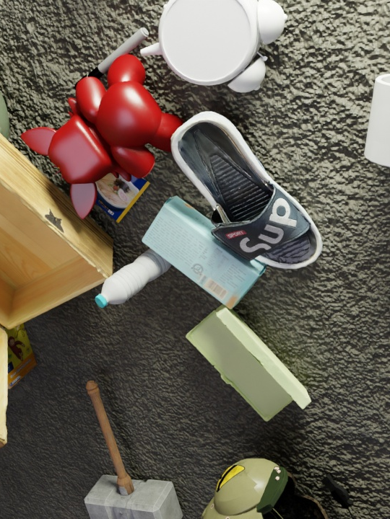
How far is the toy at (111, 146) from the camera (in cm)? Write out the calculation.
Edges: (29, 148), (141, 64)
True size ≈ 19.8 cm
Size in pixels = √((141 − 29)² + (148 − 64)²) = 140 px
Focal length ≈ 660 px
Distance = focal length × true size / size in pixels = 660 × 19.8 / 140 = 93.3 cm
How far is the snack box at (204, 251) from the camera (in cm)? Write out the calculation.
Edges: (156, 215), (251, 287)
True size ≈ 17.6 cm
Size in pixels = √((251 − 156)² + (287 − 215)²) = 119 px
Distance = focal length × true size / size in pixels = 660 × 17.6 / 119 = 97.6 cm
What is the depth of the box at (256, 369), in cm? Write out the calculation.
Edges: (212, 311), (303, 408)
True size ≈ 20.0 cm
Size in pixels = √((303 − 212)² + (408 − 311)²) = 133 px
Distance = focal length × true size / size in pixels = 660 × 20.0 / 133 = 99.2 cm
